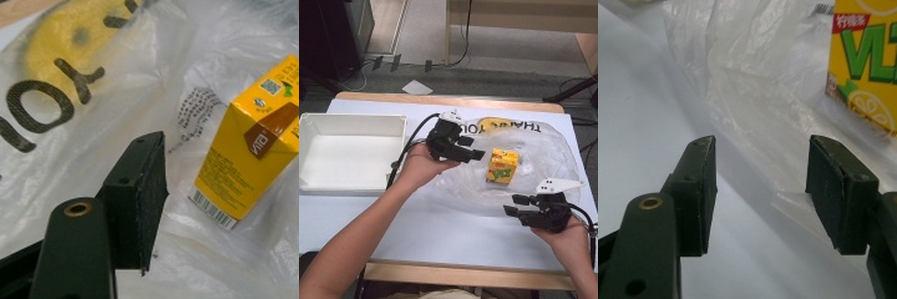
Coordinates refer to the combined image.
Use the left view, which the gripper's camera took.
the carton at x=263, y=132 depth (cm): 14
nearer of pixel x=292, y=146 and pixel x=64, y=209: pixel x=64, y=209
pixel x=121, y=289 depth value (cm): 19
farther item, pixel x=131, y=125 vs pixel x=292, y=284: pixel x=131, y=125
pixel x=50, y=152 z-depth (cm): 25
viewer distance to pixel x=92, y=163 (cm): 24
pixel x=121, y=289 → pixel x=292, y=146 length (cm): 14
